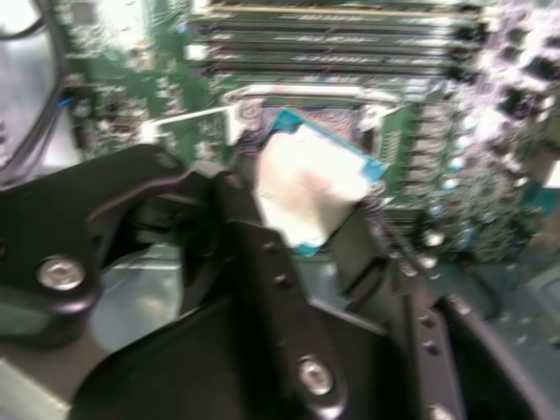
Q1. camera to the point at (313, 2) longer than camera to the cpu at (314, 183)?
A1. yes

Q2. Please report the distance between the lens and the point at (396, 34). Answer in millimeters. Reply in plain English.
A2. The estimated depth of the point at (396, 34) from the camera is 205 mm.

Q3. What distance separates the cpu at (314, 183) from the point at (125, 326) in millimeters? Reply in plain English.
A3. A straight line from the cpu at (314, 183) to the point at (125, 326) would be 161 mm long.

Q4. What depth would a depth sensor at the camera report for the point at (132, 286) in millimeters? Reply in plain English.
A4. From the lens, the point at (132, 286) is about 262 mm away.

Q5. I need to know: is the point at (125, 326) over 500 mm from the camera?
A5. no

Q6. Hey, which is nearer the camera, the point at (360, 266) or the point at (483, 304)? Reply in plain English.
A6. Looking at the point at (360, 266) and the point at (483, 304), what sits nearer the lens is the point at (360, 266).

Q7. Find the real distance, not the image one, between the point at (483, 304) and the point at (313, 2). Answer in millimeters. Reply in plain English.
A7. Measured in 3D, the distance from the point at (483, 304) to the point at (313, 2) is 212 mm.

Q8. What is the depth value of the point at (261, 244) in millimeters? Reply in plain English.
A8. From where the picture was taken, the point at (261, 244) is about 85 mm away.

